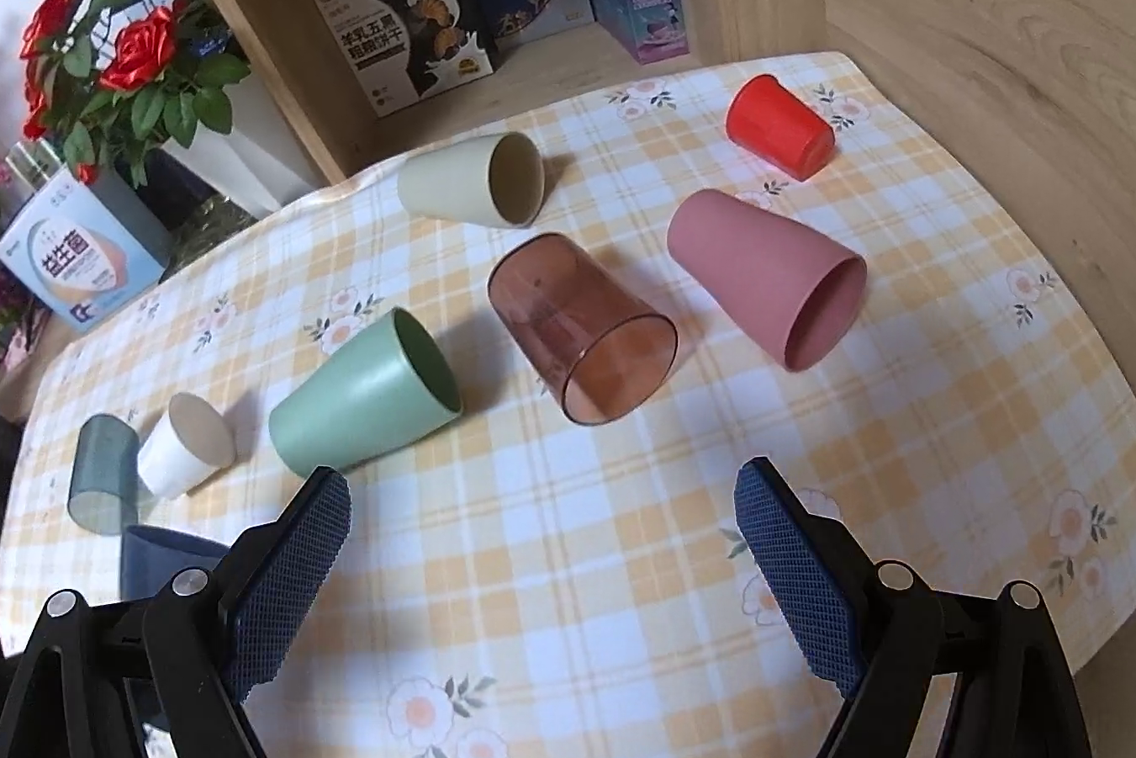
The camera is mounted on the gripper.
Okay, the white cup located at 188,446 versus the white vase located at 258,165: which one's closer to the camera?
Answer: It looks like the white cup is nearer.
Could you tell me the width of the green cup located at 384,389? [centimetres]
Answer: I'd say 6.1 cm.
Looking at this photo, what's the depth of the green cup located at 384,389? [centimetres]
Answer: It's 25.6 cm away.
Find the distance between the red cup located at 772,124 and the green cup located at 384,389. [centimetres]
Answer: That's roughly 30.9 cm.
